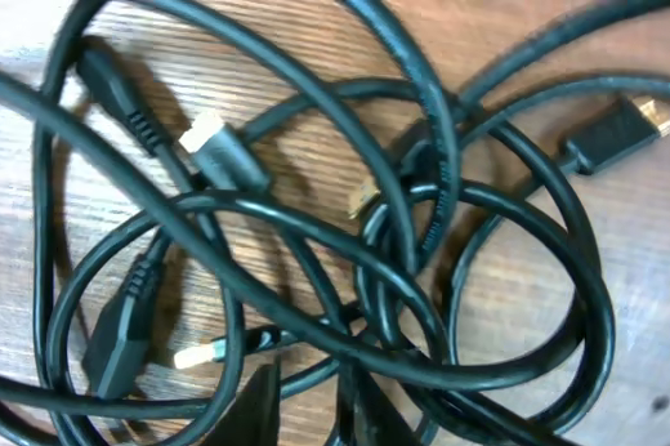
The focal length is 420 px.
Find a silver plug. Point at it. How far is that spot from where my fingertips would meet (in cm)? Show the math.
Where the fingertips would meet: at (313, 384), depth ≈ 9.5 cm
Silver plug: at (205, 133), depth ≈ 11.8 cm
Ahead = object depth - fingertip depth = 11.8 - 9.5 = 2.3 cm
Right of the fingertips ≈ -3.1 cm
Down from the fingertips ≈ -6.2 cm
Straight-line distance = sqrt(ahead^2 + right^2 + down^2) = sqrt(2.3^2 + (-3.1)^2 + (-6.2)^2) = 7.3 cm
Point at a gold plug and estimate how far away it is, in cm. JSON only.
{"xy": [655, 117], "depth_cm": 12.6}
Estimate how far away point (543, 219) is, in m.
0.109
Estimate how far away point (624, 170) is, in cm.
12.8
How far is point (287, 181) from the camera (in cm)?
13.2
